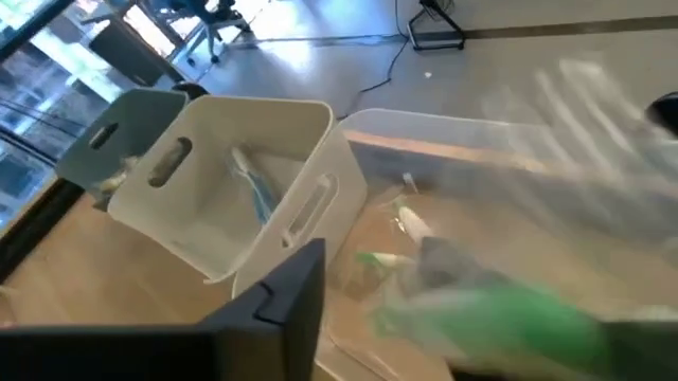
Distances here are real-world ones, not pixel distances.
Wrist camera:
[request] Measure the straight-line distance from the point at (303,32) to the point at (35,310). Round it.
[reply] approximately 244 cm
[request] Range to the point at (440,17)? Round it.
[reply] approximately 171 cm
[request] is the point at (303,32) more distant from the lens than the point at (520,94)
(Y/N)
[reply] Y
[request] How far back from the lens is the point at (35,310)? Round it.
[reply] approximately 40 cm
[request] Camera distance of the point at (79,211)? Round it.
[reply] approximately 50 cm
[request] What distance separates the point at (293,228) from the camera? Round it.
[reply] approximately 21 cm
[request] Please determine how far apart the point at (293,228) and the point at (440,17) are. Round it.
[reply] approximately 182 cm
